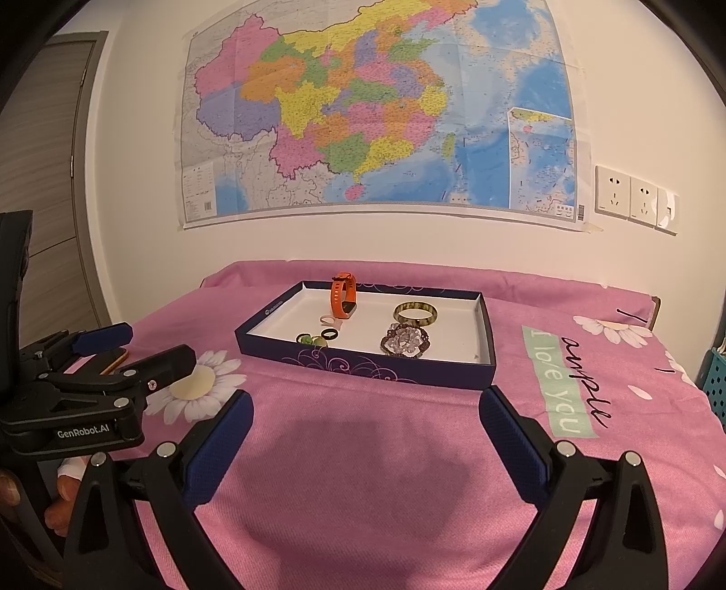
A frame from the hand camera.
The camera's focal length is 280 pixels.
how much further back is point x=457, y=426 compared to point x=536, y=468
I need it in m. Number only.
0.155
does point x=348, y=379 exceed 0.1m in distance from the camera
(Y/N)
Y
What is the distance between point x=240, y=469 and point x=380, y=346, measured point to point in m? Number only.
0.209
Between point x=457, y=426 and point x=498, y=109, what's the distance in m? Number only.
0.482
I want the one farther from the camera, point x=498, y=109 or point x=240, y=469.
point x=498, y=109
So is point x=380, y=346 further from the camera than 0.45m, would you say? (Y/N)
N
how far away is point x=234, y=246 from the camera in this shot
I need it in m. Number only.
0.604
